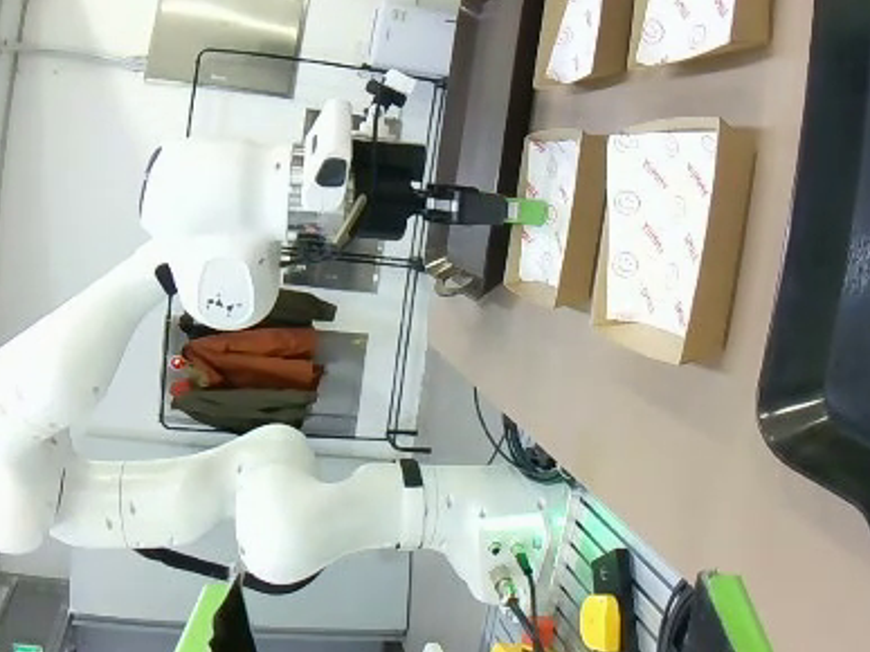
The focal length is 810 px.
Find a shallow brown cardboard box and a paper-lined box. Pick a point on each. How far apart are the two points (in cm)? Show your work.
Shallow brown cardboard box: at (702, 340), depth ~ 46.6 cm
Paper-lined box: at (563, 169), depth ~ 66.6 cm
Gap across the image ~ 16.1 cm
Depth gap = 66.6 - 46.6 = 20.0 cm
Distance = sqrt(gap across the image**2 + depth gap**2) = sqrt(16.1**2 + 20.0**2) = 25.7 cm
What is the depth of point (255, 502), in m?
0.931
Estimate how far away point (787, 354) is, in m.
0.370
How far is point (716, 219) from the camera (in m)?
0.448
